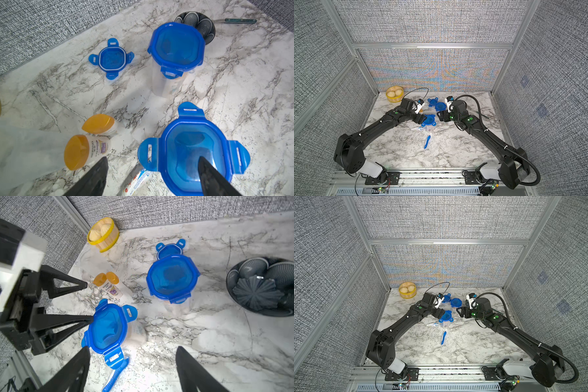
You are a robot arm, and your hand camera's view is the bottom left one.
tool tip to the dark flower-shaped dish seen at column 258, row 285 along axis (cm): 15.8
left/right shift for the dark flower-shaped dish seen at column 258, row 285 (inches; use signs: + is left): -10.7
